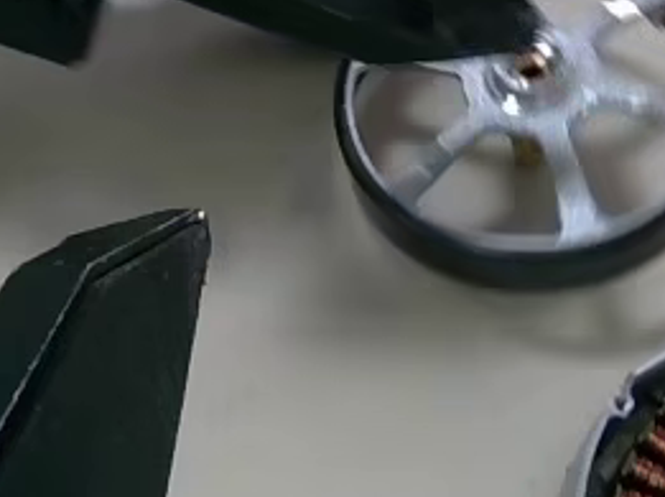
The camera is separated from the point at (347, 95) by 20.1 cm.
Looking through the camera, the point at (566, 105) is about 19.8 cm away.
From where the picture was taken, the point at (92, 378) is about 7.8 cm away.
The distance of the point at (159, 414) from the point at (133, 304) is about 1.2 cm.
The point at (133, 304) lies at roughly 8.7 cm from the camera.
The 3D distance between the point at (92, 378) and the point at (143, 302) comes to 1.3 cm.
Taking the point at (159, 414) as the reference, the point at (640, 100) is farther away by 10.9 cm.
